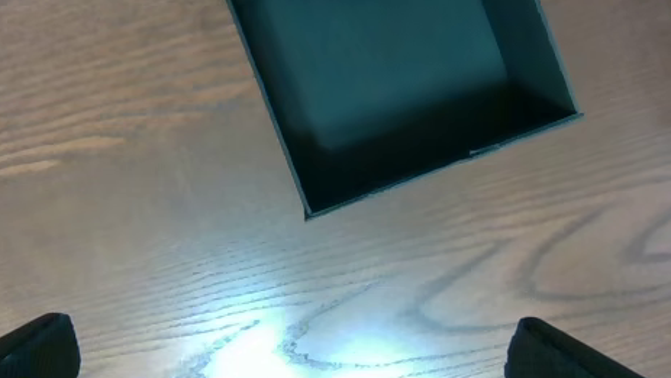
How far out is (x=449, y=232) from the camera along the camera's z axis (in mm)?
411

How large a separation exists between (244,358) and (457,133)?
265 mm

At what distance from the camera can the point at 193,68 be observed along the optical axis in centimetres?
38.3

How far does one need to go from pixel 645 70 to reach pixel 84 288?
1.670 ft

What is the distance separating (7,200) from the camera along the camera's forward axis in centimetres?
38.0

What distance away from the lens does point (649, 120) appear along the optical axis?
41.4 cm

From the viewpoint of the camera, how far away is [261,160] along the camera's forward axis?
394 mm

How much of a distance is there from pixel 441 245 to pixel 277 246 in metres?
0.139

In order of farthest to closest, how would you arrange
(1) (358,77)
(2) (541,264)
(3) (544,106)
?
(2) (541,264) → (1) (358,77) → (3) (544,106)

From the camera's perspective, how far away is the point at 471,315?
41.9 cm

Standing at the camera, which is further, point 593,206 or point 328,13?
point 593,206

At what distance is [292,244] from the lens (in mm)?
402

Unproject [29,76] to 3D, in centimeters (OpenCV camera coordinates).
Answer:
(-26.0, -9.6, 37.3)

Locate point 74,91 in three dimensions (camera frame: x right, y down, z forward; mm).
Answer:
(-222, -82, 377)

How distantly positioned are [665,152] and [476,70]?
0.570 ft

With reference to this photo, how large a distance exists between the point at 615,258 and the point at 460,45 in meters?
0.223

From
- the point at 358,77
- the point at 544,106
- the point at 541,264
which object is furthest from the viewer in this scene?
the point at 541,264

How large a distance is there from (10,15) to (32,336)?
40.5 cm

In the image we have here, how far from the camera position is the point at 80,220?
15.22 inches

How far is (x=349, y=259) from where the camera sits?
407mm

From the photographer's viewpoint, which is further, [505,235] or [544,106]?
[505,235]

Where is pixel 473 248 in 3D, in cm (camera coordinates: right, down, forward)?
(11.5, 5.0, 41.4)
